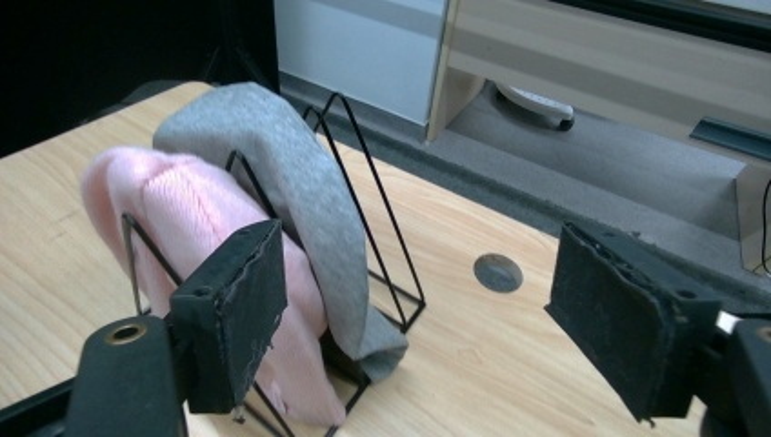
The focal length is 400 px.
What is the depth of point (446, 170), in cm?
148.2
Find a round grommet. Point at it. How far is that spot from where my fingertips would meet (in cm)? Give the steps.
Where the fingertips would meet: at (415, 241), depth ≈ 11.2 cm
Round grommet: at (499, 272), depth ≈ 40.1 cm
Forward = object depth - fingertip depth = 40.1 - 11.2 = 28.9 cm
Right of the fingertips ≈ 10.7 cm
Down from the fingertips ≈ 4.8 cm
Distance = √(forward² + right² + down²) = √(28.9² + 10.7² + 4.8²) = 31.2 cm
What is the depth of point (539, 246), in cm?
42.9
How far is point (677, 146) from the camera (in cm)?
171.8
